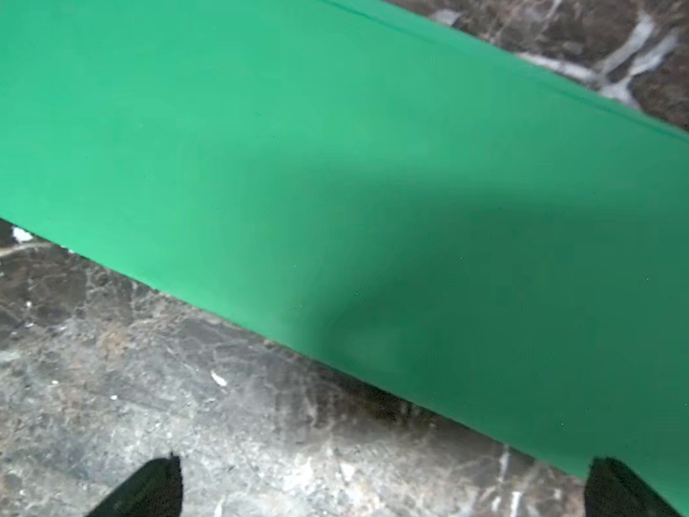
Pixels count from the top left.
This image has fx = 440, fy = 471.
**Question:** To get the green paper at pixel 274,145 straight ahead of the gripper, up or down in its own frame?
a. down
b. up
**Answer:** b.

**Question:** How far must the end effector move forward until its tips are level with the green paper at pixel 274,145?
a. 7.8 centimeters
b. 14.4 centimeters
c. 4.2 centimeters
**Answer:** a.

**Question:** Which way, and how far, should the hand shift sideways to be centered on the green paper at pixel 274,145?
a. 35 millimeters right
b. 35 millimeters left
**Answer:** b.

